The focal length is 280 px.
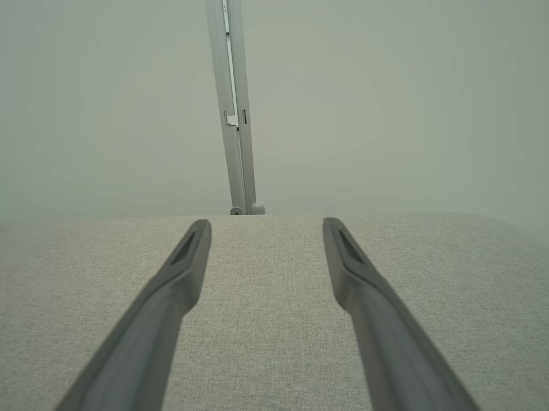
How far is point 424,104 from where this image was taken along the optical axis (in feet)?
2.210

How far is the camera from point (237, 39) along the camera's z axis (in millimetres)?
630

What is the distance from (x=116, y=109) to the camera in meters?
0.695

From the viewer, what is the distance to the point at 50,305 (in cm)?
29.7

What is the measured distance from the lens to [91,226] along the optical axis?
0.477m

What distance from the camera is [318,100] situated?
0.681 meters

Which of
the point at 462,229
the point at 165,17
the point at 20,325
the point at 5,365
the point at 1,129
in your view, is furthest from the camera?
the point at 1,129

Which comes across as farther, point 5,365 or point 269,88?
point 269,88

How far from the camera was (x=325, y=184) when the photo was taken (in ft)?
2.546

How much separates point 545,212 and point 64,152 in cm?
132.9

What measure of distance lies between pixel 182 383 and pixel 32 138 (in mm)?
865

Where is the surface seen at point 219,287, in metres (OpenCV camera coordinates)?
(-0.062, 0.094, 0.316)

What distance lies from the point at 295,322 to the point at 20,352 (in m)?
0.265

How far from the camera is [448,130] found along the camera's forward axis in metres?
0.696

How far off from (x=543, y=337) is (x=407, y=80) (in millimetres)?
568

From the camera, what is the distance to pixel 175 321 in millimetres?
73

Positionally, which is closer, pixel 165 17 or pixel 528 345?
pixel 528 345

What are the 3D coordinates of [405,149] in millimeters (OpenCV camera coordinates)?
(325, -139, 722)

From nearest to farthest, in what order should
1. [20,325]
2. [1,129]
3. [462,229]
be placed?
[20,325] → [462,229] → [1,129]

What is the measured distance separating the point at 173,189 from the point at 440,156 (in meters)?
0.709

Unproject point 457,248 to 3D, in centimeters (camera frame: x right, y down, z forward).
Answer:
(24.0, 5.7, 38.3)

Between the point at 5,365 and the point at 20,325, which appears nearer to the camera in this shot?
the point at 5,365

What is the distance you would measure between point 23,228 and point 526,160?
112.6cm
